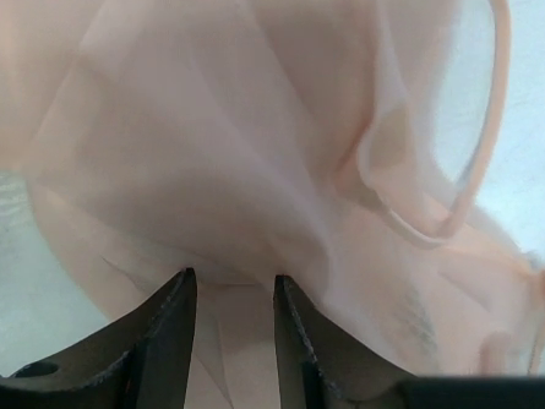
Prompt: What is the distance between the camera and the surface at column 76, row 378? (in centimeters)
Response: About 6.6 centimeters.

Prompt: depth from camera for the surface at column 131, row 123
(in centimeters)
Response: Estimated at 14.3 centimeters.

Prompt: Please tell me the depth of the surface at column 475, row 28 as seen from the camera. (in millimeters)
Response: It's about 188 millimeters away.

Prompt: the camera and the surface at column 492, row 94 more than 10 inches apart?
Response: nope

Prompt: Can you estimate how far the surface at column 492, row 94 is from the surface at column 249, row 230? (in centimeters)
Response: Looks like 11.6 centimeters.

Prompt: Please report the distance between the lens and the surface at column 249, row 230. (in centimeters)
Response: Maybe 15.9 centimeters.

